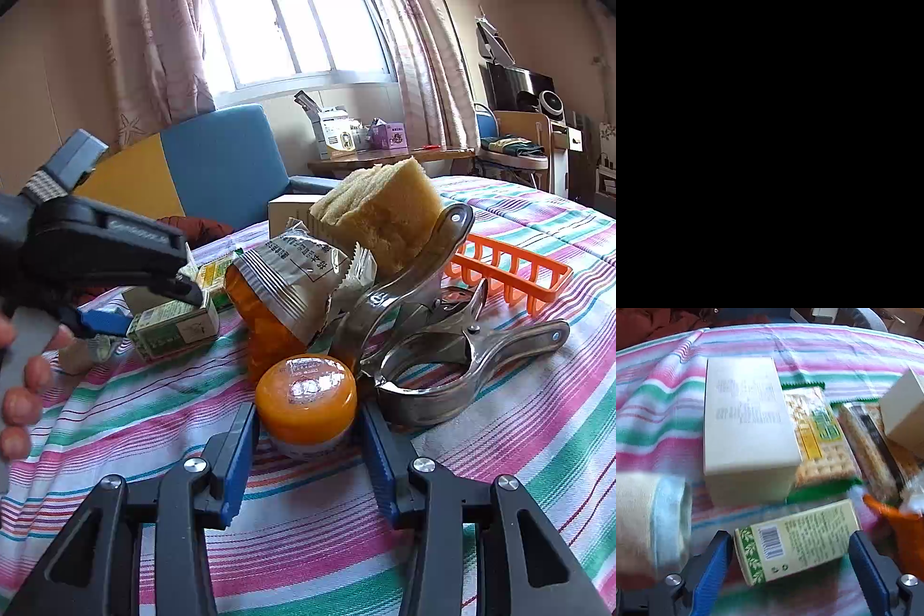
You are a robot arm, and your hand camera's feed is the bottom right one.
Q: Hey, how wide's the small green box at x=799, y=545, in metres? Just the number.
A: 0.030
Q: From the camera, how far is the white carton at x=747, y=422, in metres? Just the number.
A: 0.120
